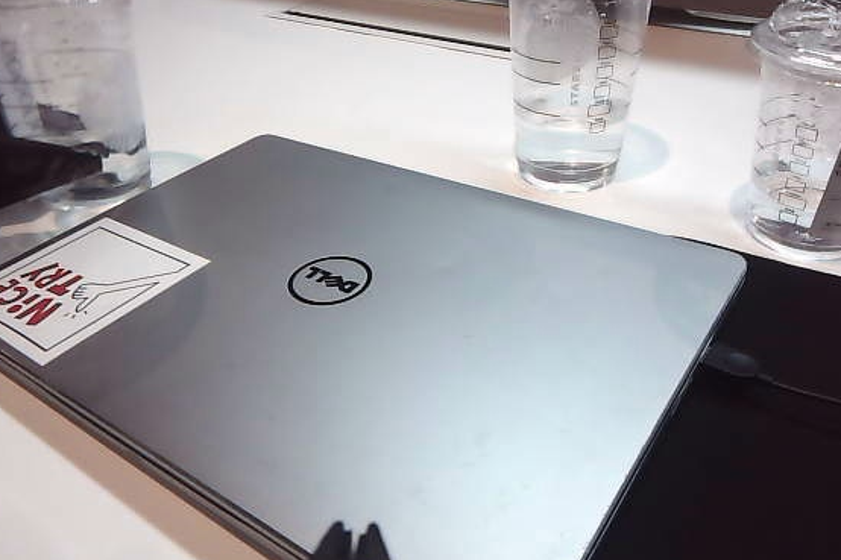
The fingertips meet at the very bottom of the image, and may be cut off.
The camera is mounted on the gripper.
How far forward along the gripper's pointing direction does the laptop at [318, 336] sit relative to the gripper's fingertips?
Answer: Approx. 17.4 cm
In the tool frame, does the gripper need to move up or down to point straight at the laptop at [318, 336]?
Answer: Down
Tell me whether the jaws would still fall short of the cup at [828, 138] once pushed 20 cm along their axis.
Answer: Yes
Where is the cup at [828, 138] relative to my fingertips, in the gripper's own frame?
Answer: 18.8 cm to the right, then 2.7 cm down, then 24.5 cm forward
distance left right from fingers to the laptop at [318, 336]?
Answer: 3.9 cm to the left
